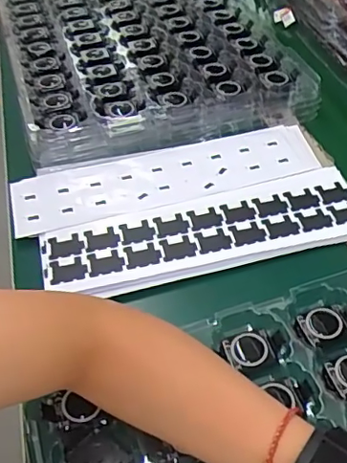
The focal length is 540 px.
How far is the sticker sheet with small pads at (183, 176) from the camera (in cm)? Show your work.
Edge pixels: (11, 212), (307, 143)
True size ≈ 31.6 cm
Size in the image = √((307 − 11)² + (212 − 143)²) = 304 px
Depth = focal length × true size ÷ size in the image = 540 × 31.6 ÷ 304 = 56.1 cm
